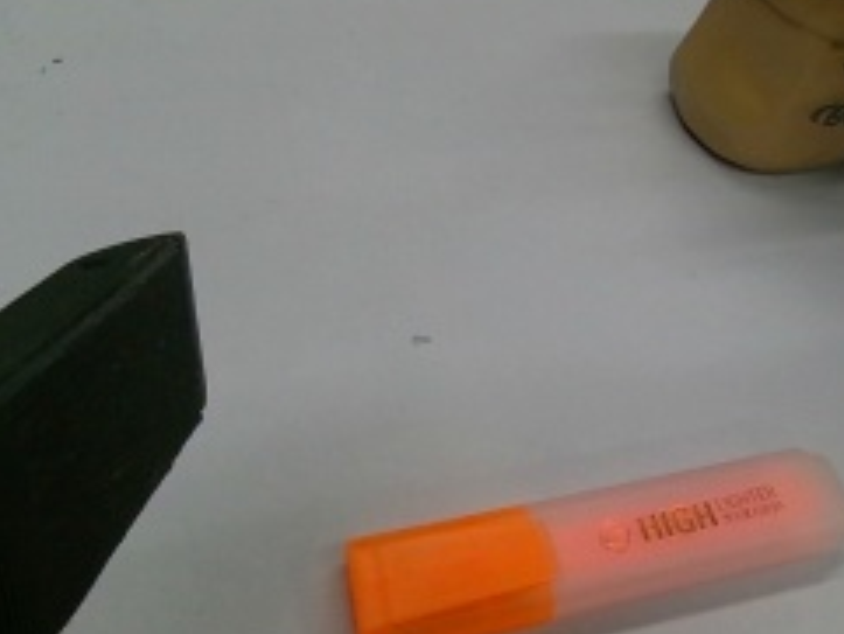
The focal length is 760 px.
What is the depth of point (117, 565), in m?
0.153
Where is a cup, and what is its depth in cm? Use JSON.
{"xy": [779, 64], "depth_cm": 26.0}
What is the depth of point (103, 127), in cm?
23.3
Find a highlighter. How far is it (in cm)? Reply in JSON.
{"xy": [604, 555], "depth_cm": 16.5}
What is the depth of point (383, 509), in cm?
17.3
